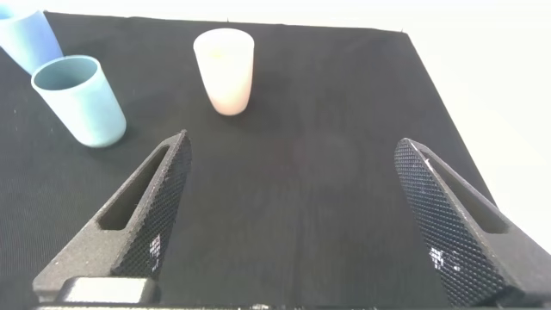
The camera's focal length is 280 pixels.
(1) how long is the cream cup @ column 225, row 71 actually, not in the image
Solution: It's about 120 millimetres long.
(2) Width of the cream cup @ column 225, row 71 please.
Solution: Roughly 71 millimetres.
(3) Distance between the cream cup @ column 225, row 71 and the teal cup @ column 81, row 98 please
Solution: The distance is about 168 millimetres.
